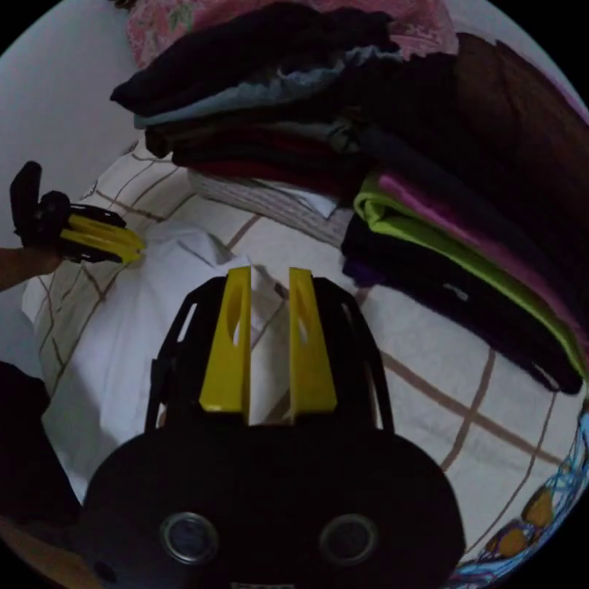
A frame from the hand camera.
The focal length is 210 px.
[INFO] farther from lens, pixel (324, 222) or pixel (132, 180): pixel (132, 180)
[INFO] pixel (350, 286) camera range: 0.292 meters
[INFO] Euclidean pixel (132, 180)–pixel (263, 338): 0.922 meters
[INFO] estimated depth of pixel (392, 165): 0.128 meters
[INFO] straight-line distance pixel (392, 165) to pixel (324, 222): 0.169 meters
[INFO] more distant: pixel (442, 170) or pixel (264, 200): pixel (264, 200)
